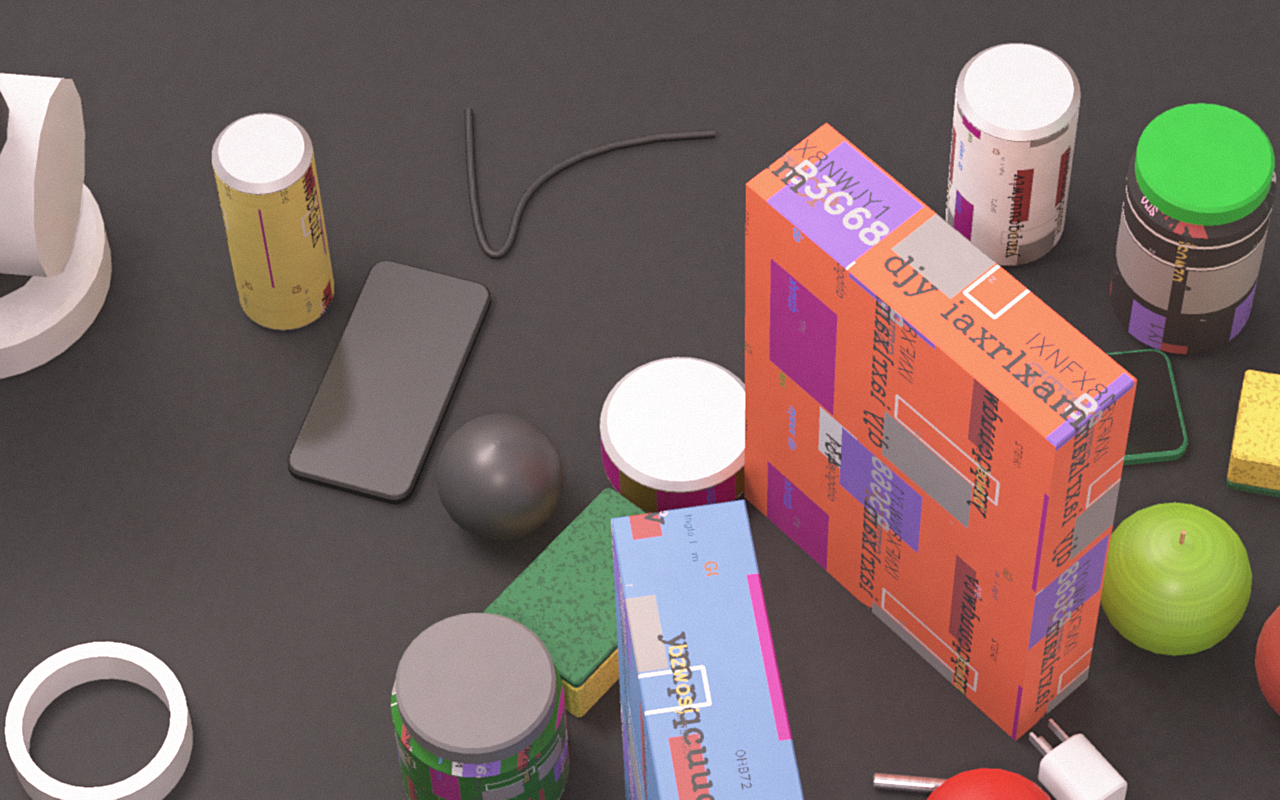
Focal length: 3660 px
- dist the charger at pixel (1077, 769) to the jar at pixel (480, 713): 0.30 metres
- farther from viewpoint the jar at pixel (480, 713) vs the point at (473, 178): the point at (473, 178)
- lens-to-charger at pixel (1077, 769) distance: 1.83 metres
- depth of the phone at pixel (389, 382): 1.99 metres
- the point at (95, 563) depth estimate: 1.94 metres
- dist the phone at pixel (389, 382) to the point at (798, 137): 0.28 metres
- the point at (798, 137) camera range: 2.09 metres
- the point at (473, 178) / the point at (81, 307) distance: 0.23 metres
